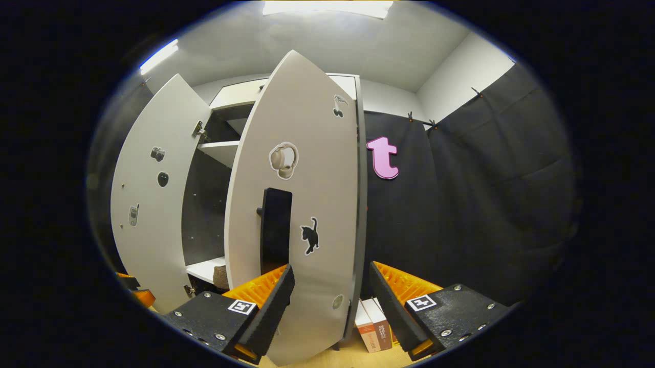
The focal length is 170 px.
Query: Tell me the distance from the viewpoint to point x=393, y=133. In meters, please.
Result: Close to 0.980 m.
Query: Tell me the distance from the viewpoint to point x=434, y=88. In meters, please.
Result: Close to 1.365 m.
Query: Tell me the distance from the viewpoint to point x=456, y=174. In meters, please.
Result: Close to 0.740 m.
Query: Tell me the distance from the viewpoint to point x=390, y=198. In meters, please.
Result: Close to 0.853 m.
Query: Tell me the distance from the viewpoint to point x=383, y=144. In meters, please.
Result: Close to 0.950 m.
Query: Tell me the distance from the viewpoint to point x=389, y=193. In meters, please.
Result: Close to 0.861 m.
